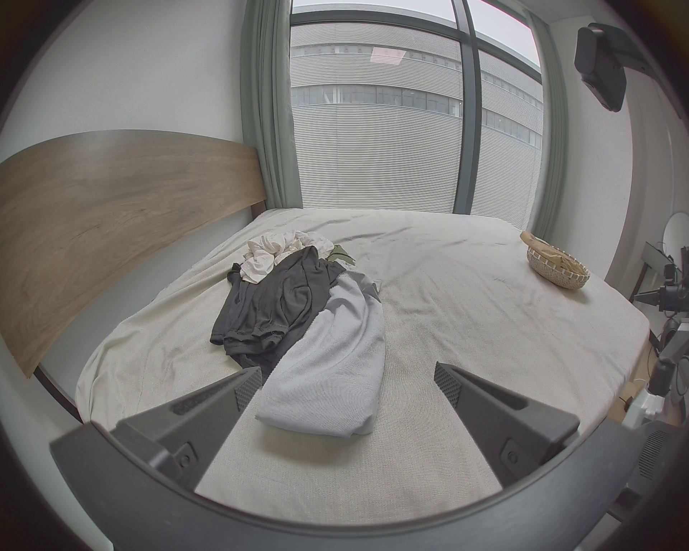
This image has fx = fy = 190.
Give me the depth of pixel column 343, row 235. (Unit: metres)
Approximately 0.744 metres
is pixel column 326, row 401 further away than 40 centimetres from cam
Nope
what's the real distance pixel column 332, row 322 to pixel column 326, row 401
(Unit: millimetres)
Approximately 139 millimetres
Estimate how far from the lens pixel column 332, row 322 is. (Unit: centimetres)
Approximately 29.5 centimetres
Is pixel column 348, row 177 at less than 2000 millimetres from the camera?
Yep
